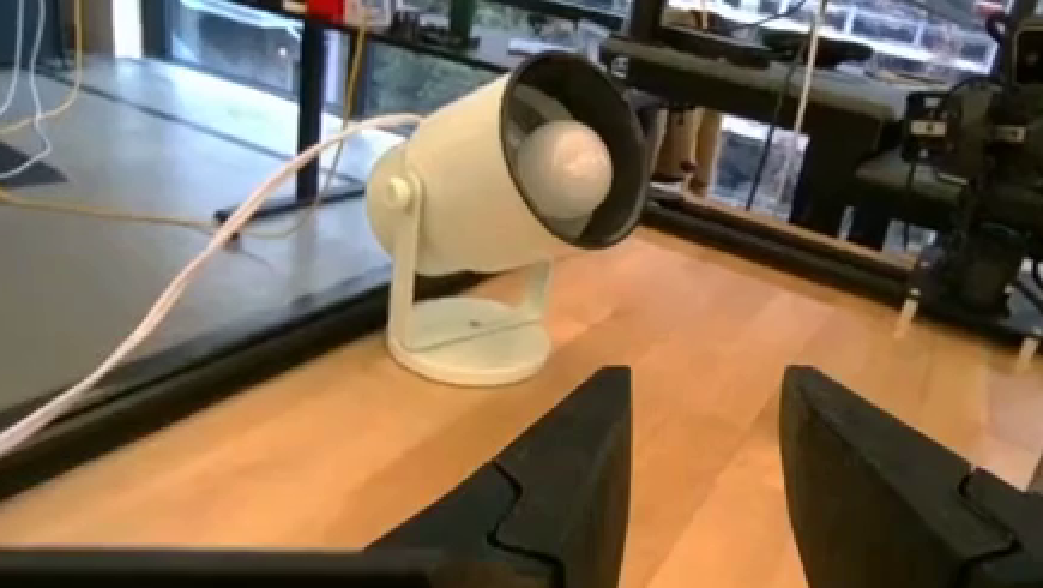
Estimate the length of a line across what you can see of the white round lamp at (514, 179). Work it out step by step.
Real size ≈ 20.8 cm
Edge pixels: (397, 358), (591, 64)
Apparent size = √((591 - 397)² + (358 - 64)²) = 352 px
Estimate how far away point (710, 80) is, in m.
1.161
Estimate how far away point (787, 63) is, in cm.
117.6
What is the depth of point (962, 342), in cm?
66.9
